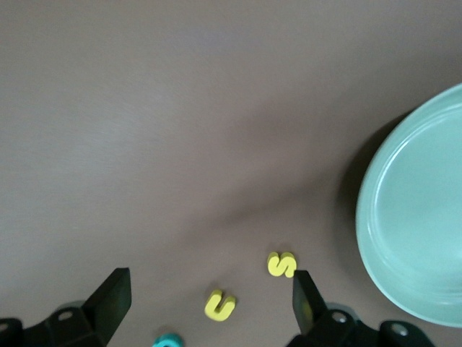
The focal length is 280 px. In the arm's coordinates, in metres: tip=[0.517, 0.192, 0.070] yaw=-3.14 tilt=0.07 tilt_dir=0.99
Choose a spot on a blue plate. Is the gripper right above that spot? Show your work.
Blue plate: pixel (409, 202)
Going straight down, the gripper lands at: (222, 228)
Error right in the picture ~ 0.154 m
Error up in the picture ~ 0.025 m
Picture right, in the arm's axes = (cos(yaw), sin(yaw)) = (cos(-3.14), sin(-3.14)) = (-1.000, -0.002)
Picture up, in the arm's axes = (-sin(yaw), cos(yaw)) = (0.002, -1.000)
Move = error right * picture right + error up * picture up = 0.154 * (-1.000, -0.002) + 0.025 * (0.002, -1.000) = (-0.154, -0.025) m
Target = tip + move = (0.517, 0.192) + (-0.154, -0.025) = (0.363, 0.167) m
Distance to move = sqrt((-0.154)**2 + (-0.025)**2) = 0.156 m
Lined up (within 0.02 m)? 0.156 >= 0.02, so no
